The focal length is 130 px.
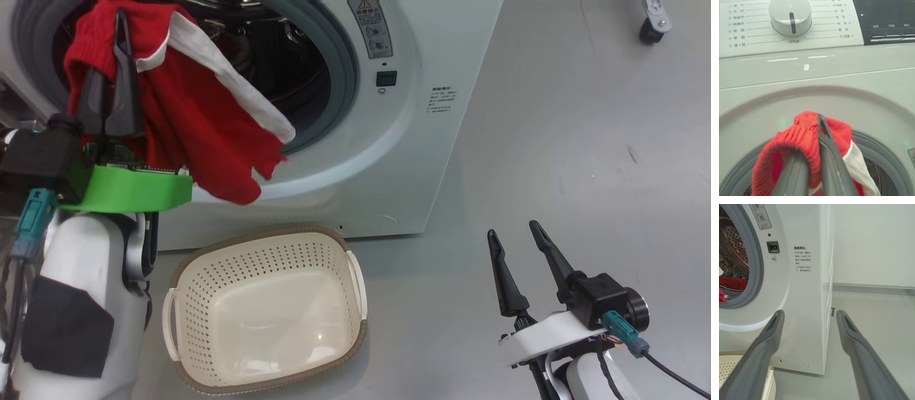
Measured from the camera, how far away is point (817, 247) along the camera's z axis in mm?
213

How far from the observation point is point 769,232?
22.4 cm

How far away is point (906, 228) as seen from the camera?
0.663 metres

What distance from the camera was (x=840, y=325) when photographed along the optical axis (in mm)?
94

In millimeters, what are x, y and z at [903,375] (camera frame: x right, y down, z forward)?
(307, 262, 492)

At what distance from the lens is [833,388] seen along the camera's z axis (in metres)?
0.452

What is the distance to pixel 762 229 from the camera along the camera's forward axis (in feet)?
0.730

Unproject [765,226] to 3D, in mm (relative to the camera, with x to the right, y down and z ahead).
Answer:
(-87, -129, 218)

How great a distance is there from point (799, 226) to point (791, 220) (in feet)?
0.045

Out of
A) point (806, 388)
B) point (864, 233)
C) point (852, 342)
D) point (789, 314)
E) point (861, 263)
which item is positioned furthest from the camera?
point (861, 263)

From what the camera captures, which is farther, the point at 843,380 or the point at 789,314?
the point at 843,380

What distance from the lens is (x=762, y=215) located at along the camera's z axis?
8.16 inches

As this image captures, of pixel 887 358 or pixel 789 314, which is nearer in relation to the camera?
pixel 789 314

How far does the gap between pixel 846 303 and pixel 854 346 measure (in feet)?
2.593

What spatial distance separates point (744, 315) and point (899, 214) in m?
0.782

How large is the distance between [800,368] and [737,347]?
0.227 m

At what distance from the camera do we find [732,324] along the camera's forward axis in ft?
1.270

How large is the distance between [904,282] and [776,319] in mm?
946

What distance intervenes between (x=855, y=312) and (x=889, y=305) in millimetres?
227

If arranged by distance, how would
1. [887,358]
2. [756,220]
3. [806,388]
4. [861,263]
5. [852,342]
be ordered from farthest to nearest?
1. [861,263]
2. [887,358]
3. [806,388]
4. [756,220]
5. [852,342]

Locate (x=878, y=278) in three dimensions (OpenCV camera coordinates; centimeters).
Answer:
(37.3, -14.3, 85.2)

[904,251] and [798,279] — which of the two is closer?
[798,279]

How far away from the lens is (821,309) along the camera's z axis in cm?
28.9
